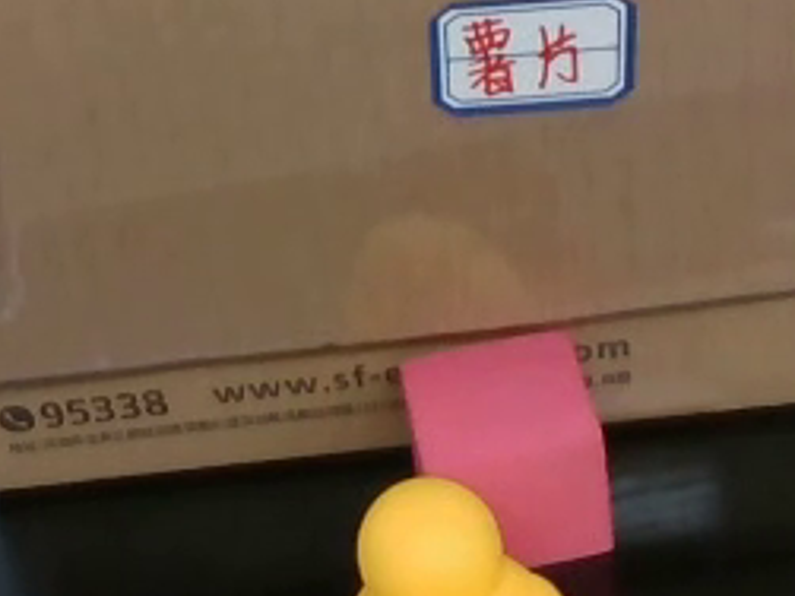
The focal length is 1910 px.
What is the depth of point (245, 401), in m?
0.429
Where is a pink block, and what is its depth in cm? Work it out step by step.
Location: (508, 426)
Edges: (420, 471), (601, 438)
Span in pixels = √((601 − 420)² + (471 − 438)²) = 184 px
Real span ≈ 3.7 cm
Distance from the camera = focal length × real span ÷ span in pixels = 1910 × 3.7 ÷ 184 = 38.4 cm
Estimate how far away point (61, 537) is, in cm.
43.8
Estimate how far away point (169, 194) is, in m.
0.387
